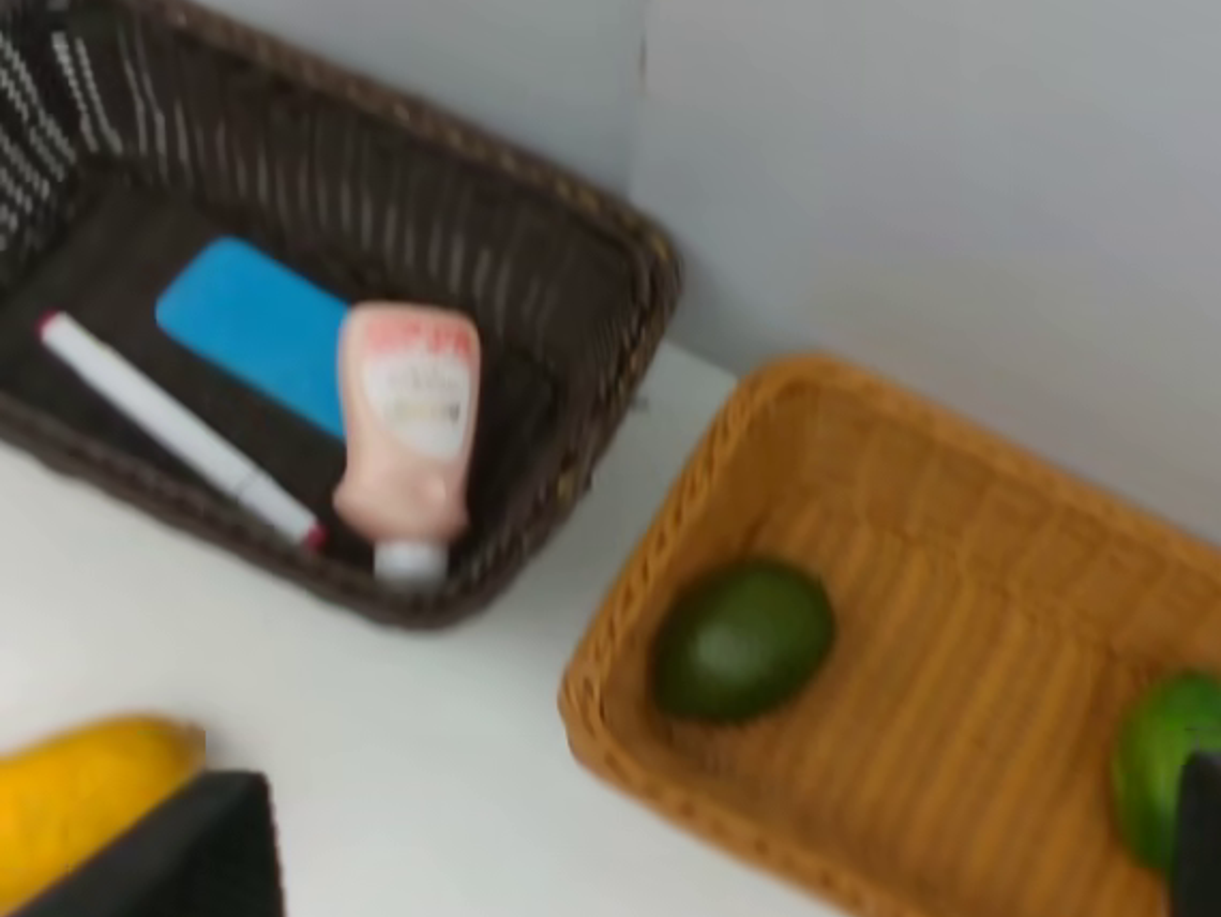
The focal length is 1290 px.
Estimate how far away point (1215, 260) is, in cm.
43.0
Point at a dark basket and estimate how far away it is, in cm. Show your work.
Pixel: (388, 170)
Edge pixels: (163, 519), (371, 82)
Span in pixels = √((371 - 163)² + (519 - 82)²) = 484 px
Actual span ≈ 18.7 cm
Distance from the camera = focal length × actual span / span in pixels = 1290 × 18.7 / 484 = 49.8 cm
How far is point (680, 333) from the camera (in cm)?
59.8
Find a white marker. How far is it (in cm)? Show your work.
Pixel: (183, 431)
Edge pixels: (44, 323), (319, 543)
Span in pixels = √((319 - 44)² + (543 - 323)²) = 352 px
Actual span ≈ 14.9 cm
Distance from the camera = focal length × actual span / span in pixels = 1290 × 14.9 / 352 = 54.6 cm
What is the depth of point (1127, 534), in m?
0.523
